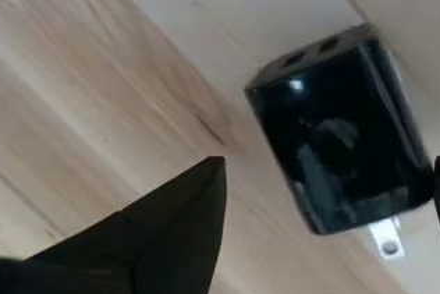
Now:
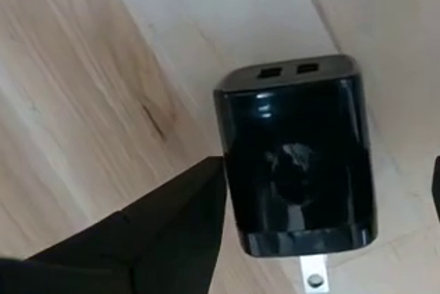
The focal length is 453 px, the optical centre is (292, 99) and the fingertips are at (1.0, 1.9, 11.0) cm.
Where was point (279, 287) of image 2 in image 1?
[359, 258]
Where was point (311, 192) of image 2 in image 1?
[355, 164]
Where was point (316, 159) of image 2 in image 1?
[352, 130]
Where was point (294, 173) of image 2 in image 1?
[338, 147]
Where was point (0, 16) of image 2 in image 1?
[58, 65]
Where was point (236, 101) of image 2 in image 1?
[265, 93]
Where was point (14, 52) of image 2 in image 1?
[78, 96]
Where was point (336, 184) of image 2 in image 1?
[377, 150]
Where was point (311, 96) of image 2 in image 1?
[334, 70]
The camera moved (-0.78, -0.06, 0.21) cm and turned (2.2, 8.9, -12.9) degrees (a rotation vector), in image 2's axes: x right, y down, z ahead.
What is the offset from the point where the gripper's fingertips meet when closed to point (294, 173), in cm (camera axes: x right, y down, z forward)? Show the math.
Same point in image 1: (338, 147)
Lens distortion: small
With the camera's turn undone = (338, 147) rotated by (-2.2, -8.9, 12.9) degrees = (254, 166)
Parallax in x = 254 - 294 = -40 px
Pixels from centre = 254 - 292 = -38 px
Depth = (focal length × move right - pixels from centre × move ahead) / parallax = (453 × (-0.78) - (-38) × 0.21) / (-40) = (-353.34 - (-7.98)) / (-40) = -345.36 / (-40) = 8.6 cm
Right of the camera = (x - centre x) × depth / focal length = (294 - 292) × 8.6 / 453 = 0.0 cm
Down from the camera = (y - centre y) × depth / focal length = (173 - 99) × 8.6 / 453 = 1.4 cm
Offset = (right, down, depth) - fingertips = (0.0, 1.4, 8.6) - (1.0, 1.9, 11.0) = (-1.0, -0.5, -2.4) cm
Between the fingers? maybe
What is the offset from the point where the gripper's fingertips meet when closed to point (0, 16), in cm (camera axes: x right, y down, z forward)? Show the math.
Same point in image 1: (58, 65)
Lens distortion: small
With the camera's turn undone = (58, 65) rotated by (-2.2, -8.9, 12.9) degrees = (-24, 15)
Parallax in x = -24 - 0 = -24 px
Pixels from centre = -24 - 292 = -316 px
Depth = (focal length × move right - pixels from centre × move ahead) / parallax = (453 × (-0.78) - (-316) × 0.21) / (-24) = (-353.34 - (-66.36)) / (-24) = -286.98 / (-24) = 12.0 cm
Right of the camera = (x - centre x) × depth / focal length = (0 - 292) × 12.0 / 453 = -7.7 cm
Down from the camera = (y - centre y) × depth / focal length = (16 - 99) × 12.0 / 453 = -2.2 cm
Offset = (right, down, depth) - fingertips = (-7.7, -2.2, 12.0) - (1.0, 1.9, 11.0) = (-8.7, -4.1, 1.0) cm
Between the fingers? no
